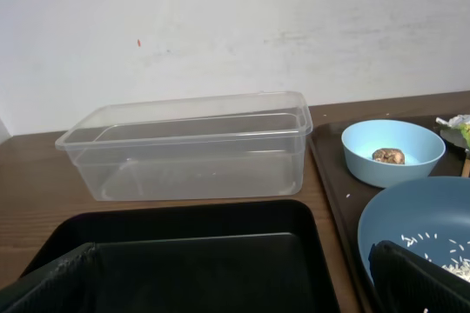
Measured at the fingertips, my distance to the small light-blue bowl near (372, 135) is 37.4 cm.
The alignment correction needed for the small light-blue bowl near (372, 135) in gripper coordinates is 19.4 cm to the right and 7.8 cm down.
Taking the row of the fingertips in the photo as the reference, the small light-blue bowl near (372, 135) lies above it.
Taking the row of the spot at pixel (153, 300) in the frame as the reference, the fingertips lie above it.
